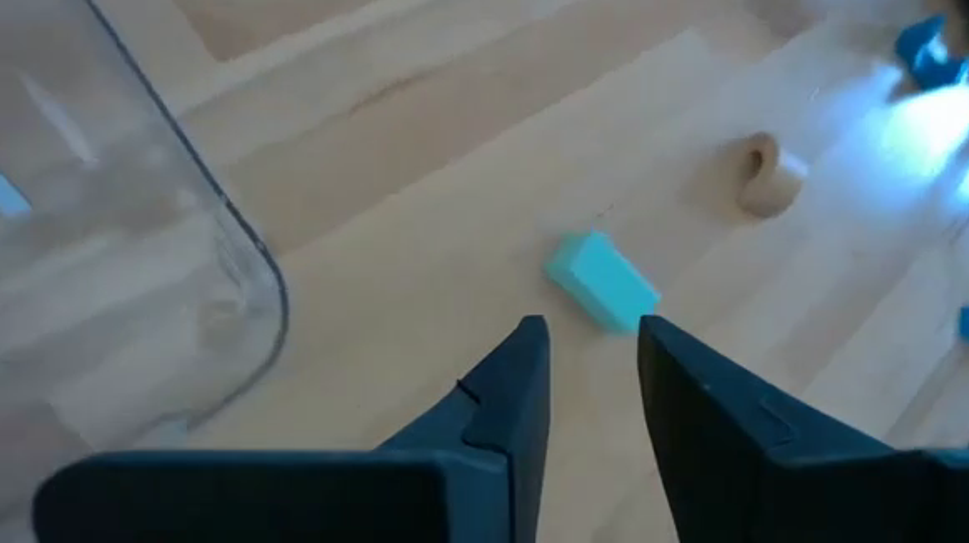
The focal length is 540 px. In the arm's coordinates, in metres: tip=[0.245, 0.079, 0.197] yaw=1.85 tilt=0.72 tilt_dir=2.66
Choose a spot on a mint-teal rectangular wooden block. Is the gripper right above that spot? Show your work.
Mint-teal rectangular wooden block: at (602, 282)
Spot straight below the gripper: (360, 336)
Offset right in the picture ≈ 0.127 m
Offset up in the picture ≈ 0.030 m
Picture right, in the arm's axes = (cos(yaw), sin(yaw)) = (cos(1.85), sin(1.85)) = (-0.276, 0.961)
Picture up, in the arm's axes = (-sin(yaw), cos(yaw)) = (-0.961, -0.276)
Move = offset right × picture right + offset up × picture up = 0.127 × (-0.276, 0.961) + 0.030 × (-0.961, -0.276) = (-0.064, 0.114) m
New position = tip + move = (0.245, 0.079) + (-0.064, 0.114) = (0.181, 0.193) m
Length of the move = √((-0.064)² + 0.114²) = 0.131 m
Lined up (within 0.02 m)? 0.131 ≥ 0.02, so no
